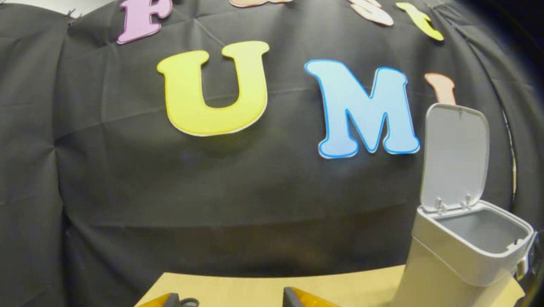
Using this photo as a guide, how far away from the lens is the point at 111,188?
0.60 m

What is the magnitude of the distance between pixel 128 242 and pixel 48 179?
435mm

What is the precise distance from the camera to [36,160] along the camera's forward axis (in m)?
0.47

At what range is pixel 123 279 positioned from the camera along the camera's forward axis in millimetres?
602

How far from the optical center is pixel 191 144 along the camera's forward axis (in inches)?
24.08

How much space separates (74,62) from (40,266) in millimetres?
945

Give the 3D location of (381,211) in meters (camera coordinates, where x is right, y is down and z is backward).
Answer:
(0.353, 0.184, -0.630)

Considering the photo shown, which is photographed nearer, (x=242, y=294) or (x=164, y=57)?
(x=242, y=294)

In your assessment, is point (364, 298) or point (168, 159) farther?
point (168, 159)

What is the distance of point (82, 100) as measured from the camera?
1.973 ft

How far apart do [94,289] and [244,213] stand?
2.718 ft

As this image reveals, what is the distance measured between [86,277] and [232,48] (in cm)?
116.4

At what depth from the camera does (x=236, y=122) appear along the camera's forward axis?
61.7cm

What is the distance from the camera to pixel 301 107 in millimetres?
624

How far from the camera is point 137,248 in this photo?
0.61m

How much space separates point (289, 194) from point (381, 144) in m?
0.33

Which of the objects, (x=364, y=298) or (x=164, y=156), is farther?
(x=164, y=156)

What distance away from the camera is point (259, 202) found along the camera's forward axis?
61.8cm

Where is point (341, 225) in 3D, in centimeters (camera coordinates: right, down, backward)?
(21.8, 23.3, -62.5)

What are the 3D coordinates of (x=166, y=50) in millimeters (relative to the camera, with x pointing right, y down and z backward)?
(-314, -408, -615)

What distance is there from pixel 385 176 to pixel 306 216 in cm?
28.5
